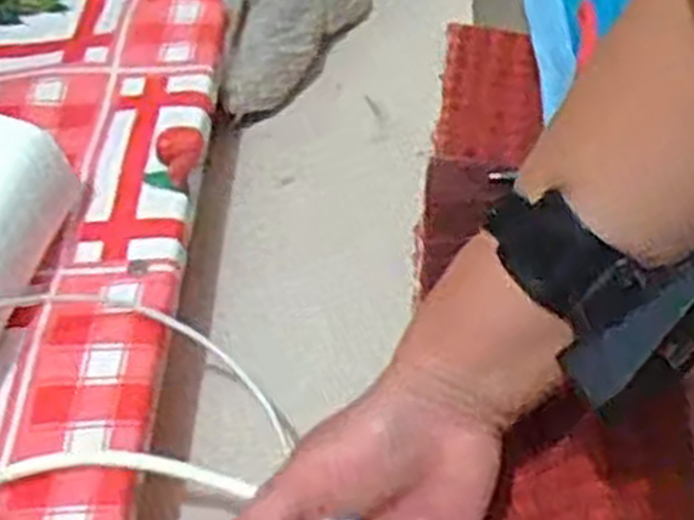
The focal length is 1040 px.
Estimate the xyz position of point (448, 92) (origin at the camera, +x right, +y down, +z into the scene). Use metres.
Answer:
(0.066, -0.108, 0.667)

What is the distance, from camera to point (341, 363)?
1.914 feet

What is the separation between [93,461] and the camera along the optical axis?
456 millimetres

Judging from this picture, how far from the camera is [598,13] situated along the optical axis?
27.24 inches

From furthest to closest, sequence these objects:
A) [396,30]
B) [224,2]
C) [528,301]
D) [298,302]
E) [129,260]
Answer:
[396,30] → [224,2] → [298,302] → [129,260] → [528,301]

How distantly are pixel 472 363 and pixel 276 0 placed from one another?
1.101 feet

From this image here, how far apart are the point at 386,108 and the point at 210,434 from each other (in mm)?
243

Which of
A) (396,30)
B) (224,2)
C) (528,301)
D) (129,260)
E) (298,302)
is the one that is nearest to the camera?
(528,301)

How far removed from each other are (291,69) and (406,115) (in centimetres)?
7.9

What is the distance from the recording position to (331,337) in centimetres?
58.4

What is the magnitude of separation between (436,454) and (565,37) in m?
0.360

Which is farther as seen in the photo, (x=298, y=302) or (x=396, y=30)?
(x=396, y=30)

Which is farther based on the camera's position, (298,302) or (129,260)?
(298,302)

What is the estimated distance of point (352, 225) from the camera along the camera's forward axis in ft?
2.042

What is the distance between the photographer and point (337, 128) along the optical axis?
667 millimetres

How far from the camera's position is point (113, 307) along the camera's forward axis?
50.4 centimetres

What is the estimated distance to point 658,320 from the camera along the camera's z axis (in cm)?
37.7

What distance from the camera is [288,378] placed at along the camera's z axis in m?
0.579

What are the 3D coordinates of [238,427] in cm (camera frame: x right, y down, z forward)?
(-5.7, 9.0, 57.0)

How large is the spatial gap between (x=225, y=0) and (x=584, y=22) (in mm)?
236

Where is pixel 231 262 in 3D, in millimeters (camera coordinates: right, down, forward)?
(-63, 2, 598)
